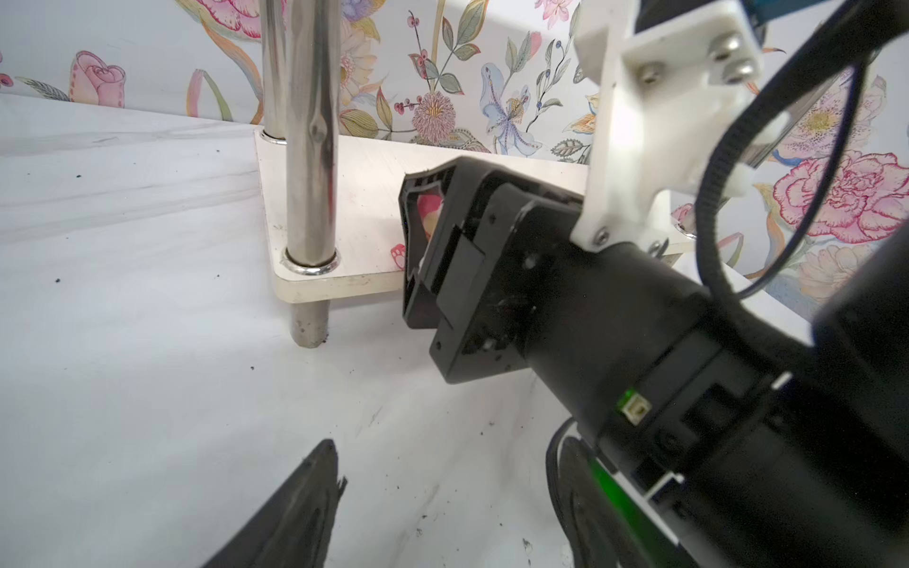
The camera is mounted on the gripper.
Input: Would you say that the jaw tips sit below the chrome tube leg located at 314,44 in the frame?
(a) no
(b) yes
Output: (b)
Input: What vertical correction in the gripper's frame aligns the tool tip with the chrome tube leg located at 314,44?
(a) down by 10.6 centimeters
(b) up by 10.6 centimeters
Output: (b)
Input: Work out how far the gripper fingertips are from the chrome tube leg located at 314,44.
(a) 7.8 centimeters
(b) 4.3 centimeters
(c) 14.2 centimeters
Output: (c)
